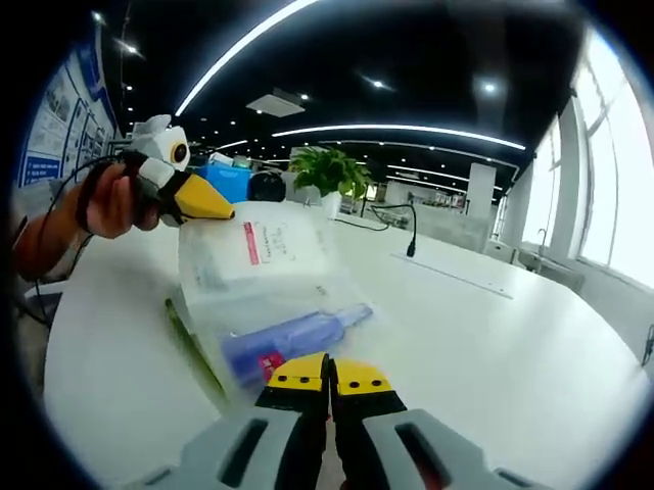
> Based on this photo, what's the distance between the point at (217, 244) and the point at (466, 250)? Report lengths in millimetres. Just the number.
906
> Report the depth difference of the point at (383, 187) with respect to the point at (416, 89). Report lengths in millimetres. Just the number.
2682
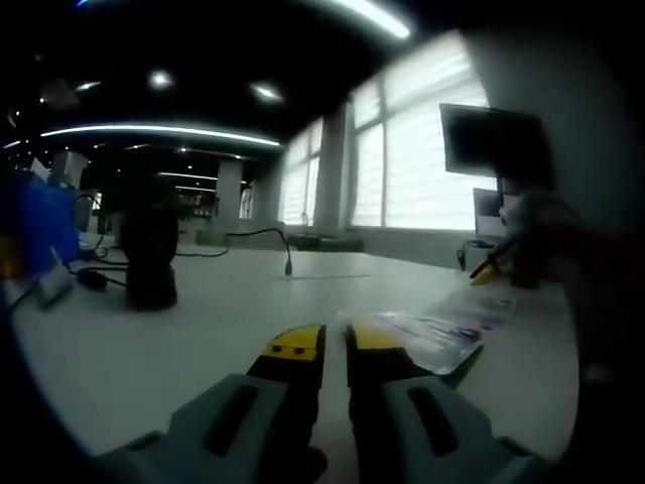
> Based on this photo, what's the distance between the point at (332, 307) and the point at (199, 334)? Report lengths in millimetres. Just the number.
228
> Report the depth difference of the point at (332, 307) with respect to the point at (233, 365). Report lengths in millimetres. Just the number.
201
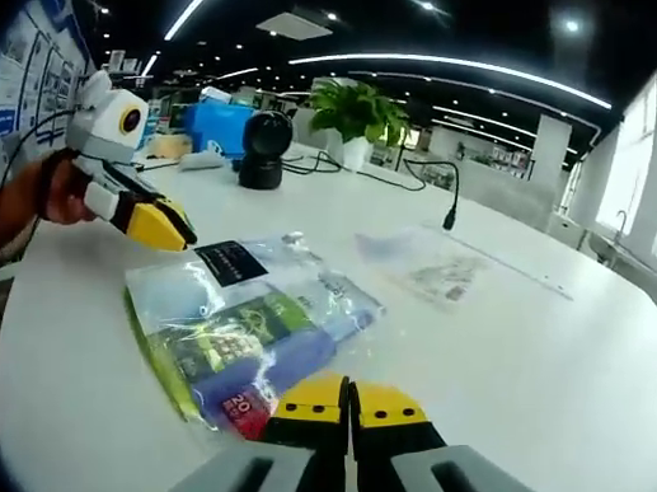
> Based on this photo, what's the distance between the point at (322, 281) and the point at (289, 28)? Report lengths in millimetres. Just the number.
4583
> Report the depth difference of the point at (289, 28) with respect to the point at (347, 305). Report lengths in millimetres. Just the number.
2974
